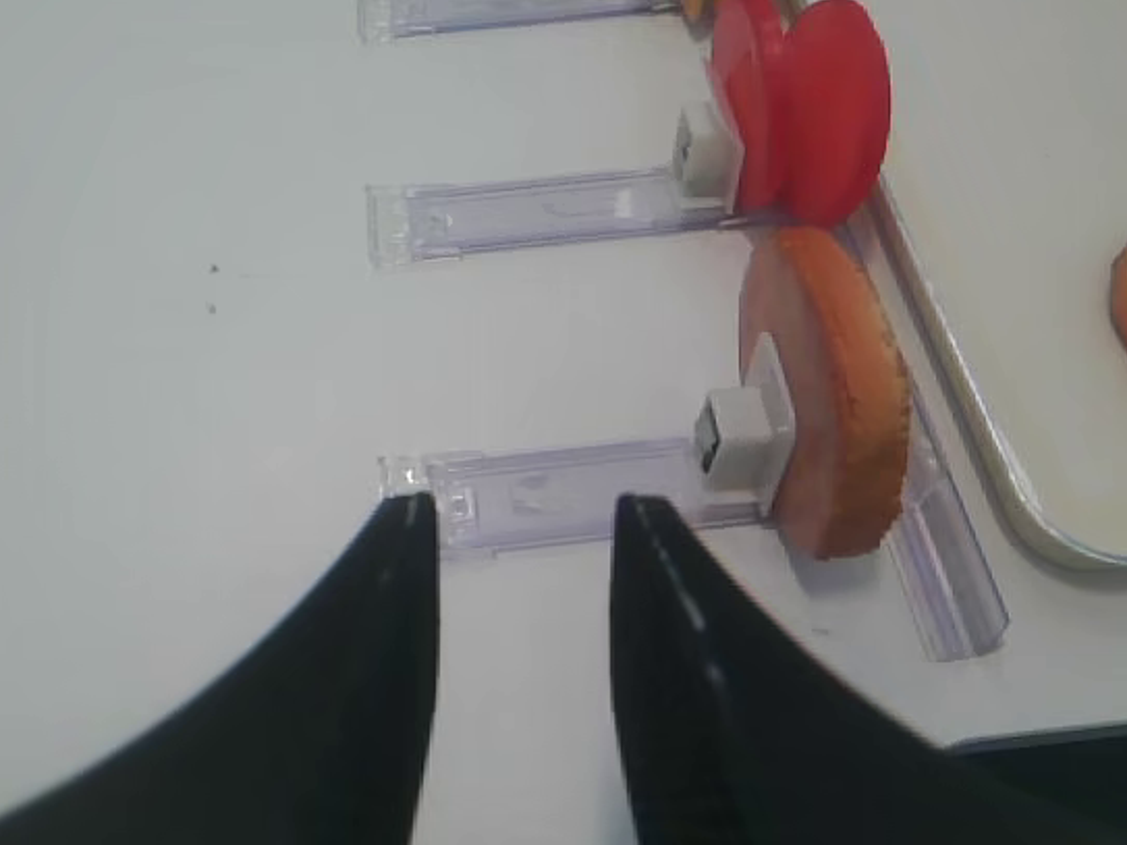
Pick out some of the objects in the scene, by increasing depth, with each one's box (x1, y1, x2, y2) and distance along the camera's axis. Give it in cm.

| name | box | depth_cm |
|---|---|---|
| brown round toy patty | [739, 228, 911, 558] | 25.9 |
| small white block | [695, 334, 795, 517] | 30.9 |
| clear plastic rail | [382, 411, 1009, 662] | 34.4 |
| small white block | [672, 102, 743, 199] | 39.3 |
| clear plastic rail | [367, 166, 772, 268] | 41.9 |

